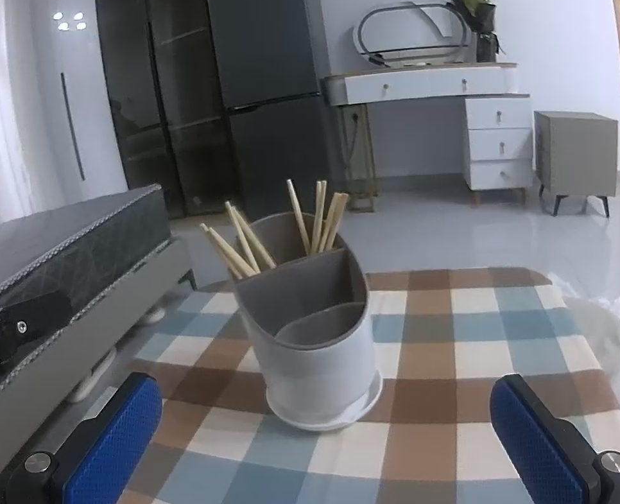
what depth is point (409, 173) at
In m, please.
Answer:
2.38 m
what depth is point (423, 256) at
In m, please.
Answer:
1.47 m
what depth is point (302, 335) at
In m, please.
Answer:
0.32 m
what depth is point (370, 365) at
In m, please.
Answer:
0.35 m
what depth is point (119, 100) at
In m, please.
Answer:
2.09 m
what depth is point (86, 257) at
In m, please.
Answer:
0.92 m
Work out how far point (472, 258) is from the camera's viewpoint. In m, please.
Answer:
1.39 m
